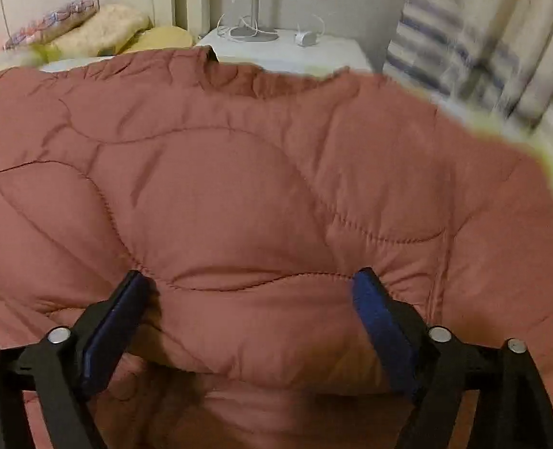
### From the viewpoint of this shot, is the spot at pixel (x=462, y=264) under 20 cm away?
yes

### Along the camera's optical axis, how much farther is the spot at pixel (x=503, y=199) than the spot at pixel (x=283, y=421)?
The spot at pixel (x=503, y=199) is 5.1 cm farther back.

### Which is nearest the camera out of the spot at pixel (x=126, y=142) and the spot at pixel (x=194, y=298)?
The spot at pixel (x=194, y=298) is nearer the lens.

### Find the distance between the spot at pixel (x=49, y=151) and the camera.
Estimated at 12.6 cm.

### Distance of the spot at pixel (x=462, y=264) relative to the spot at pixel (x=49, y=151)?
~22.2 cm

### Say how far the spot at pixel (x=283, y=421) is from the spot at pixel (x=420, y=283).
Approximately 7.8 cm.

### need distance the spot at pixel (x=194, y=298) to the spot at pixel (x=503, y=199)
Looks like 18.5 cm.

